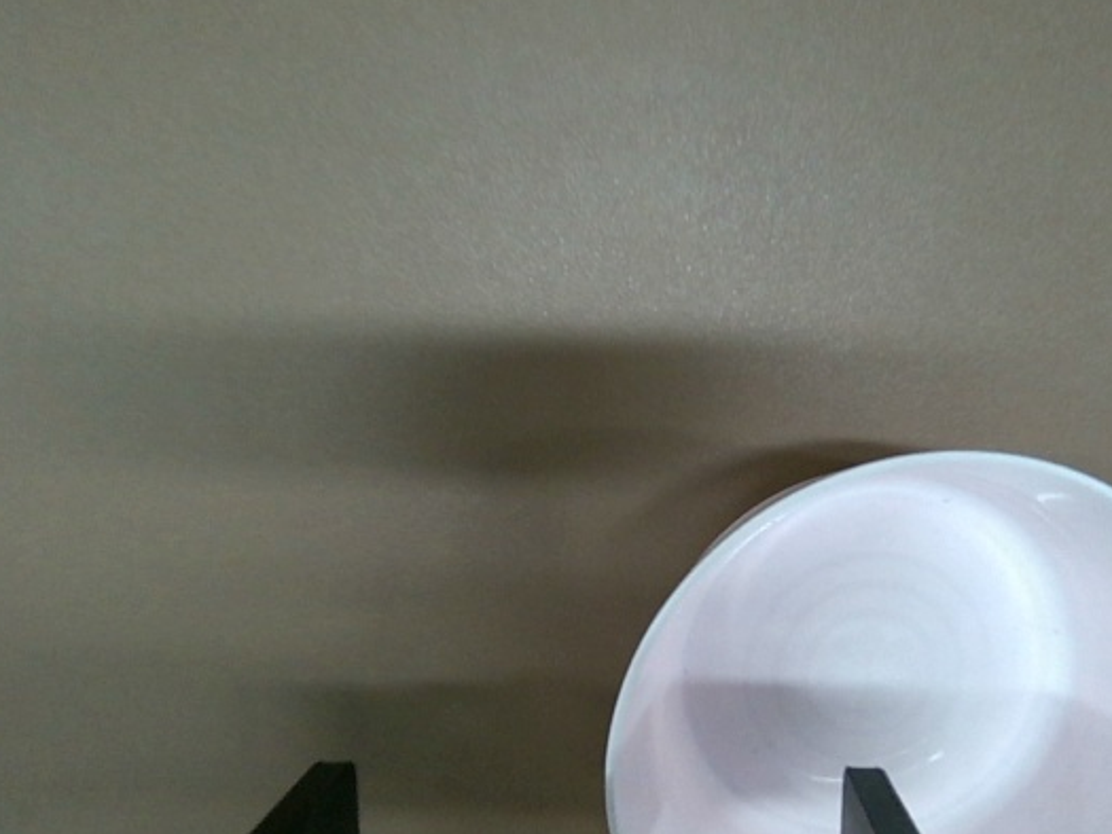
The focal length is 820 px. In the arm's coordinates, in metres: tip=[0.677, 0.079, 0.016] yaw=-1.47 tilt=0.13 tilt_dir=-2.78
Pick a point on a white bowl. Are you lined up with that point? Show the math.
White bowl: pixel (979, 627)
Spot straight below the gripper: (603, 782)
Error right in the image ≈ 0.085 m
Error up in the image ≈ 0.021 m
Image right, in the arm's axes = (cos(yaw), sin(yaw)) = (cos(-1.47), sin(-1.47)) = (0.101, -0.995)
Image up, in the arm's axes = (-sin(yaw), cos(yaw)) = (0.995, 0.101)
Move = error right × image right + error up × image up = 0.085 × (0.101, -0.995) + 0.021 × (0.995, 0.101) = (0.029, -0.082) m
Goal = tip + move = (0.677, 0.079) + (0.029, -0.082) = (0.706, -0.003) m
Distance to move = √(0.029² + (-0.082)²) = 0.087 m
Lined up (within 0.02 m)? 0.087 ≥ 0.02, so no
